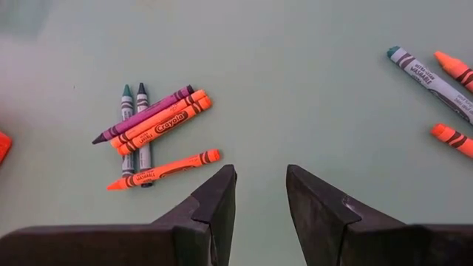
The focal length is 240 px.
(1) Printed on a clear overhead transparency and flipped over, which side of the purple crayon @ (123, 125) would the orange crayon @ (208, 157) show up on, right or left?
Solution: Left
(2) In a left-right flipped copy of this image, is the gripper to the right or left of the purple crayon @ (123, 125)?
Solution: Left
